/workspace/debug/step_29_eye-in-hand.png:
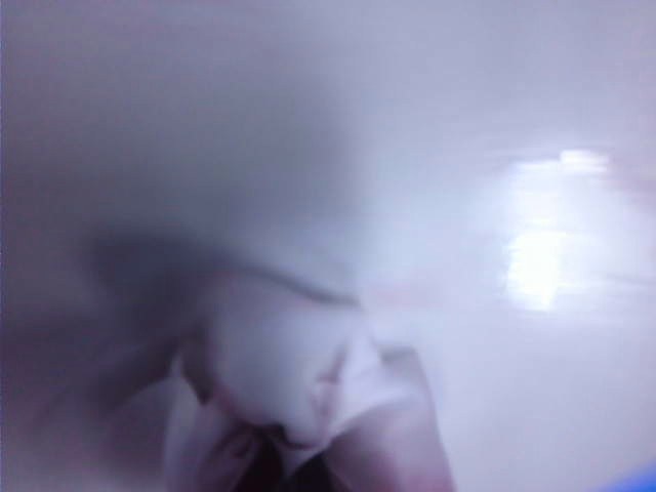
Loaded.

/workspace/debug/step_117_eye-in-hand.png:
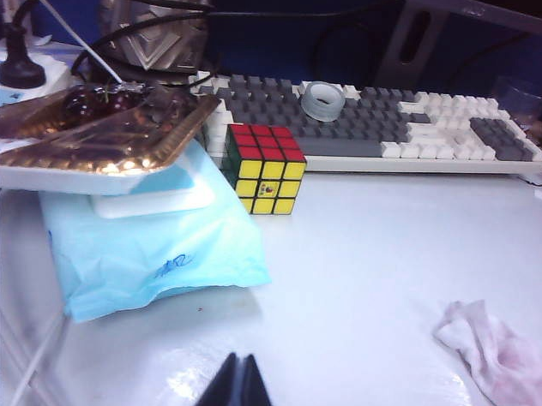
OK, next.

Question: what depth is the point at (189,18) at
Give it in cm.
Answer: Estimated at 42.3 centimetres.

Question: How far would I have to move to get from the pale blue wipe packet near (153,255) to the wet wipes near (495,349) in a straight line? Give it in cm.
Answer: My estimate is 24.5 centimetres.

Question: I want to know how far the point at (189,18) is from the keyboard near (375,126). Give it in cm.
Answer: I'd say 23.6 centimetres.

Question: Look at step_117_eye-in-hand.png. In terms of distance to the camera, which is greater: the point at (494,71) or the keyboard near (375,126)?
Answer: The farther one is the point at (494,71).

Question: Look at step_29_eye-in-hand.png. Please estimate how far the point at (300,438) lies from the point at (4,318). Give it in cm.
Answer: approx 6.9 centimetres

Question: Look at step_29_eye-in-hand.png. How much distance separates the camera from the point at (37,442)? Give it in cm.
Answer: The point at (37,442) sits about 10.7 centimetres away.

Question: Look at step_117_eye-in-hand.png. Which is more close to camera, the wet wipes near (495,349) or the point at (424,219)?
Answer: The wet wipes near (495,349), by the look of it.

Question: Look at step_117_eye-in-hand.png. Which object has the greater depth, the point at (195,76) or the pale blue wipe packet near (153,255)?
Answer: The point at (195,76), it's more distant.

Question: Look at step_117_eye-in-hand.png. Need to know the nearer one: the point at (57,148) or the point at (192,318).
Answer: The point at (57,148), it seems.

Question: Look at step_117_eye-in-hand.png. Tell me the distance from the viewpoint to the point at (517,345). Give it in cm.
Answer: 28.1 centimetres.

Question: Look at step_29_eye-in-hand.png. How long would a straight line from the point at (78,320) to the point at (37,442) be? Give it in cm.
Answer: approx 3.1 centimetres

